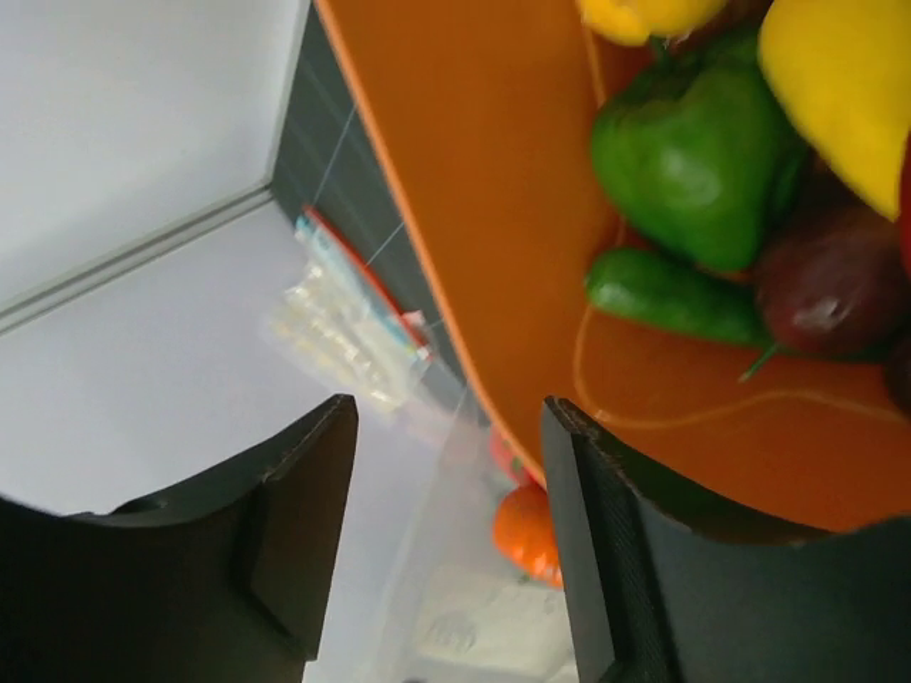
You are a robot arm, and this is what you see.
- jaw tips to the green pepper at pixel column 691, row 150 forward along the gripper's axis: 9cm
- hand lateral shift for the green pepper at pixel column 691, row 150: 8cm right
